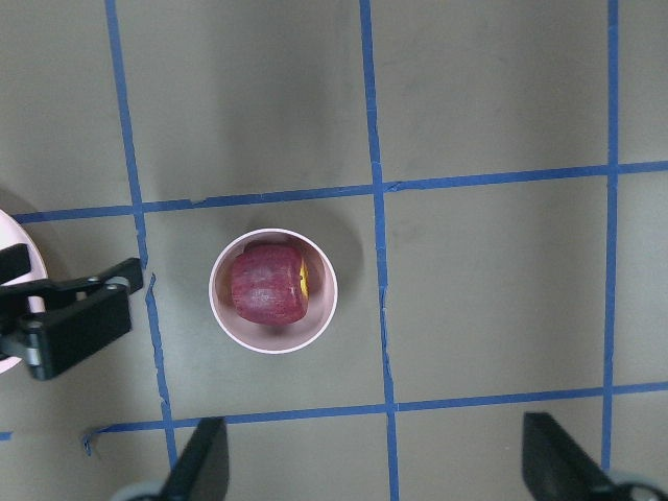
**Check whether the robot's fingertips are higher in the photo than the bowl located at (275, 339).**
no

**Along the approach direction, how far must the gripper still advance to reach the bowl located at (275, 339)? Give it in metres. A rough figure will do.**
roughly 0.31 m

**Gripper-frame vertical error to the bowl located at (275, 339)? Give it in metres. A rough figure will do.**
0.06 m down

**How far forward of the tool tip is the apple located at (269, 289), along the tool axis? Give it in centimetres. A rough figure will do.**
roughly 28 cm

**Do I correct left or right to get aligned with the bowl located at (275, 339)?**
left

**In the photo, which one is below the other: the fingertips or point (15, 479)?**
point (15, 479)

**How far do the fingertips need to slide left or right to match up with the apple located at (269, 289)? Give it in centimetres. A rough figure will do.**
7 cm left

